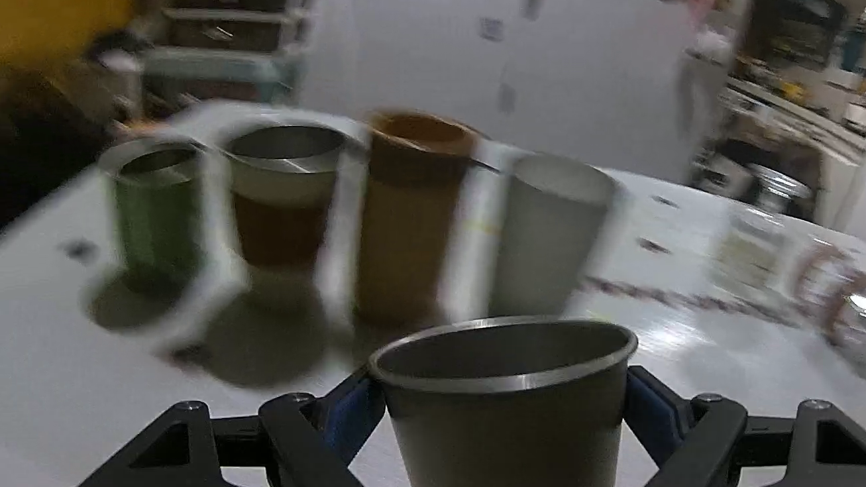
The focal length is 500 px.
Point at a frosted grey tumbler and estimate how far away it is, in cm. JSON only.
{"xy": [558, 203], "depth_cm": 25.9}
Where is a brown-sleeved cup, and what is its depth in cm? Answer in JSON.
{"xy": [418, 155], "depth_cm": 25.1}
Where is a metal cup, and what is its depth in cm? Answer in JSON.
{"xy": [157, 176], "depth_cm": 23.9}
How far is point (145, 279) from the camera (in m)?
0.256
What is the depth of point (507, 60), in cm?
119.2
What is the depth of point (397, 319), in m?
0.305
